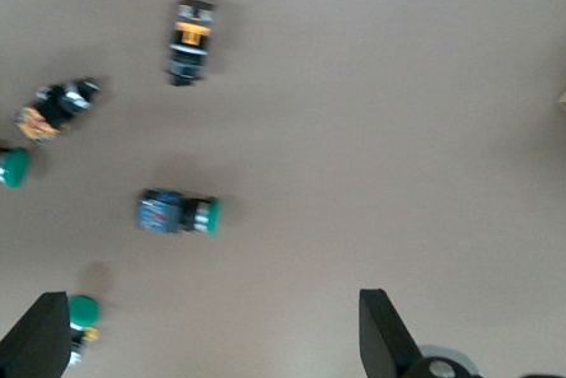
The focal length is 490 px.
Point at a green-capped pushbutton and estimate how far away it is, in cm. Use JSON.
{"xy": [84, 311], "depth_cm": 53.1}
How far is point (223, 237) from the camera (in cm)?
52.4
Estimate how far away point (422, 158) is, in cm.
49.5
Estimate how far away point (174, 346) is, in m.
0.574
